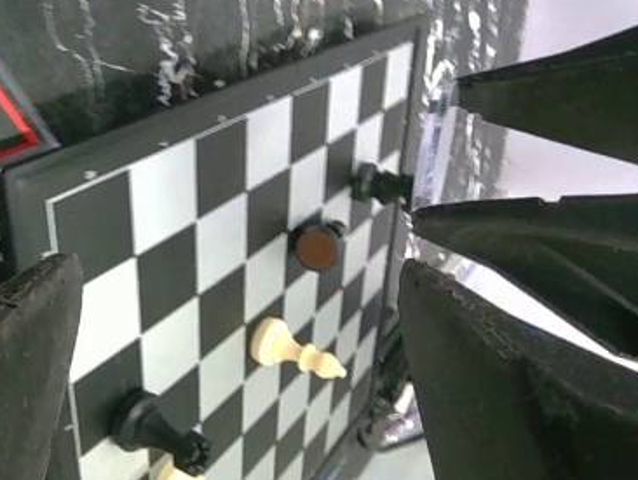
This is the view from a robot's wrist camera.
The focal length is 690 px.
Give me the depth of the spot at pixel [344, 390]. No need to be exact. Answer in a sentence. Along the camera's viewing axis, the spot at pixel [344, 390] is 50 cm out.
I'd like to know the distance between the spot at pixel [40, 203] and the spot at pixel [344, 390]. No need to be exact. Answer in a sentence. The spot at pixel [344, 390] lies at a distance from the spot at pixel [40, 203] of about 34 cm.
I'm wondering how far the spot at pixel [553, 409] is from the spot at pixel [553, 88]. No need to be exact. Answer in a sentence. The vector from the spot at pixel [553, 88] to the spot at pixel [553, 409] has a length of 17 cm.
